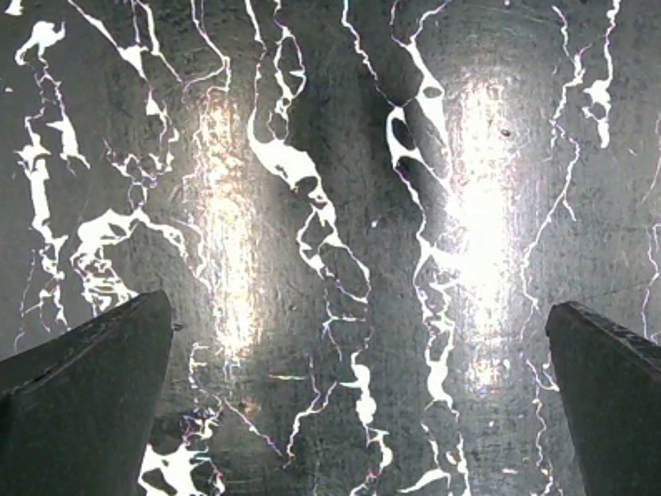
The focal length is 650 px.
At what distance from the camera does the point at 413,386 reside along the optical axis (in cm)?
28.5

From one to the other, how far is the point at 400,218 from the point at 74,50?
0.143 metres

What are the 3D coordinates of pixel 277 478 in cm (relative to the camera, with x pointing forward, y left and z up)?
(30.0, 2.4, -10.5)

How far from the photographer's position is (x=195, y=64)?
0.252 meters

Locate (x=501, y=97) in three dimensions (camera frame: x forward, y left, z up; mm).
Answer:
(250, -68, 59)

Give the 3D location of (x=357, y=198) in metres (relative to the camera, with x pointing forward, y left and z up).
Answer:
(0.264, -0.011, 0.020)

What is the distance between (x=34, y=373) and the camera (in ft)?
0.318

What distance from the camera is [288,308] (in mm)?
278

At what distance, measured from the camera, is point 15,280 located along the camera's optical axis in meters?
0.279

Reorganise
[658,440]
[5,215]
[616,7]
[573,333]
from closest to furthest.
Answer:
[658,440]
[573,333]
[616,7]
[5,215]

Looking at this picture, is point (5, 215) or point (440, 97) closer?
point (440, 97)

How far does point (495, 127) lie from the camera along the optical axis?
25.4 cm

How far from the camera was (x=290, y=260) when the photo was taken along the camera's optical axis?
10.70 inches

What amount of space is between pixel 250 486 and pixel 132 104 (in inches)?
6.95

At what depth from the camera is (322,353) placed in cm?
28.3

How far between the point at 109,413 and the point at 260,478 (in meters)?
0.200

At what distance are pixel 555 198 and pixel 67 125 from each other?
19.8cm

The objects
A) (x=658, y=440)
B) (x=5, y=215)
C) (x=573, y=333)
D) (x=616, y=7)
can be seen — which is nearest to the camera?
(x=658, y=440)

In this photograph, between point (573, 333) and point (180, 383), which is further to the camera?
point (180, 383)

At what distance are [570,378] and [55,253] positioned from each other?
8.56 inches

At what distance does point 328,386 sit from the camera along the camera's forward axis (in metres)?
0.287

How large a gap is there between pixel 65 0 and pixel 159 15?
3.5 centimetres

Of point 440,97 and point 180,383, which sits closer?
point 440,97
